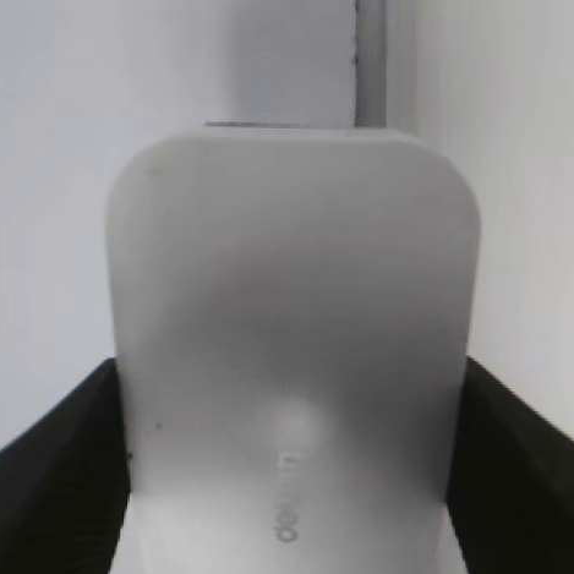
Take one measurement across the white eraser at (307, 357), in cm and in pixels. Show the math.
Real size: about 6.3 cm
Edge pixels: (116, 357), (464, 357)
Size in pixels = 464 - 116 = 348 px
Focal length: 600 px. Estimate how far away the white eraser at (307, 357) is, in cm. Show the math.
Depth = focal length * real size / size in pixels = 600 * 6.3 / 348 = 10.9 cm
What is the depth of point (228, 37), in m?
0.279
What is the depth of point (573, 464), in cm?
8.0
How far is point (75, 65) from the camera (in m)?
0.279
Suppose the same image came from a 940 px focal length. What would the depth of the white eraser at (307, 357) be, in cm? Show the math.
Depth = focal length * real size / size in pixels = 940 * 6.3 / 348 = 17.0 cm
